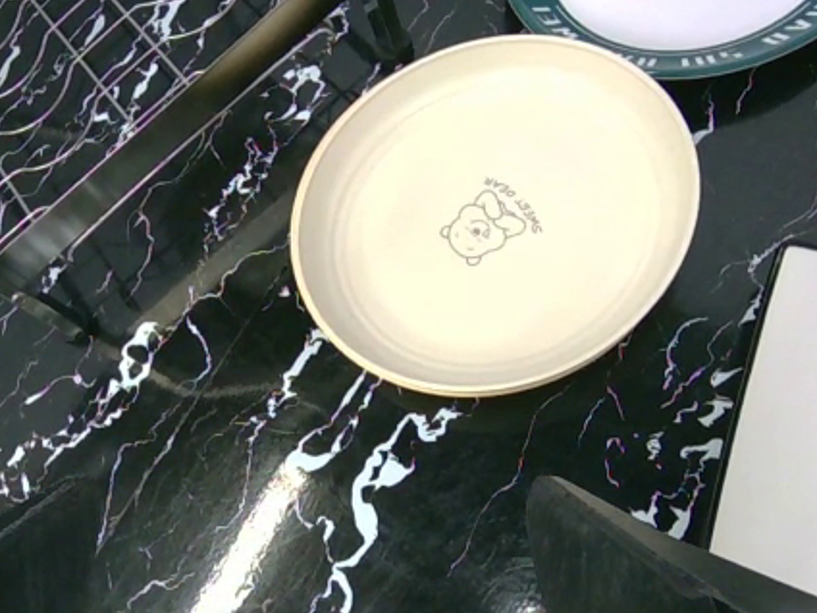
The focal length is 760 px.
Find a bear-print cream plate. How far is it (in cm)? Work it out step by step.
Location: (494, 216)
Opposite edges: (308, 309), (682, 122)
Apparent size = √((682 − 308)² + (309 − 122)²) = 418 px
True size ≈ 19.8 cm
Distance = focal length × true size ÷ apparent size = 760 × 19.8 ÷ 418 = 36.0 cm
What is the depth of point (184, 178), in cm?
48.3
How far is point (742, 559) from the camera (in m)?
0.314
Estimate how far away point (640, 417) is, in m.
0.359
